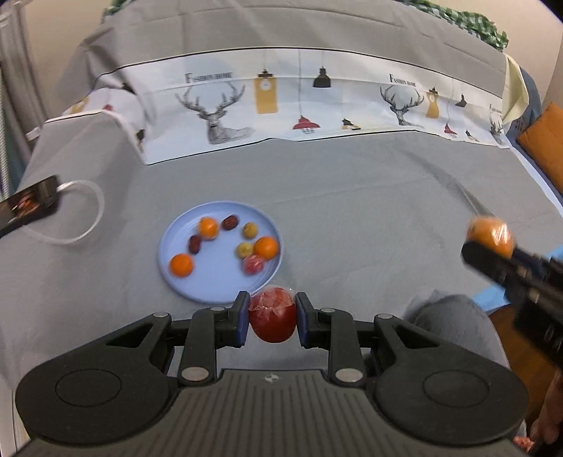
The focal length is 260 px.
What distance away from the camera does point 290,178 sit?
555 mm

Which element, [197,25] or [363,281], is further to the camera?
[197,25]

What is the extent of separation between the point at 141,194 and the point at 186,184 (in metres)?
0.10

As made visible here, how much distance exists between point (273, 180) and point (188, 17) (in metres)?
0.51

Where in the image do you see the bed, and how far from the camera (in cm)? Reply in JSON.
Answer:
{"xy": [352, 197], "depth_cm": 52.8}

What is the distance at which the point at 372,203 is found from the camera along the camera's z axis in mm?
520

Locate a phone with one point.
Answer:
(28, 206)

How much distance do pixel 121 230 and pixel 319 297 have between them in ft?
1.14

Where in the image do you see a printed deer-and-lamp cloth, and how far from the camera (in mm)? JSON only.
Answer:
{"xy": [282, 102], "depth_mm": 680}

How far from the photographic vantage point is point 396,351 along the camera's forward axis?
0.07 m

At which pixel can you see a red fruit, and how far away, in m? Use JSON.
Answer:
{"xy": [273, 322], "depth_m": 0.123}

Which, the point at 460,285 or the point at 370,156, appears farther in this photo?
the point at 370,156

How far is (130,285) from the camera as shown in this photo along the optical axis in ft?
1.14

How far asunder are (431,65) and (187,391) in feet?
3.37

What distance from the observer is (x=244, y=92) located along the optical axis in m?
0.64

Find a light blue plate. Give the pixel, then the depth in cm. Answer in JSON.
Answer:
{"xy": [183, 278], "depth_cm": 38.1}

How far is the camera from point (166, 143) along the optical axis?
60.5 centimetres

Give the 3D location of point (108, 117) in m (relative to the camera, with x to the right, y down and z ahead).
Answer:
(-0.346, -0.246, 0.428)

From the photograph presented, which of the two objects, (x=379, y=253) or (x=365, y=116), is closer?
(x=379, y=253)

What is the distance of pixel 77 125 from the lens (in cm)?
37.7

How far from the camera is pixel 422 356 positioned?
62 millimetres

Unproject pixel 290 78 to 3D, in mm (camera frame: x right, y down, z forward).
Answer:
(44, -436, 636)
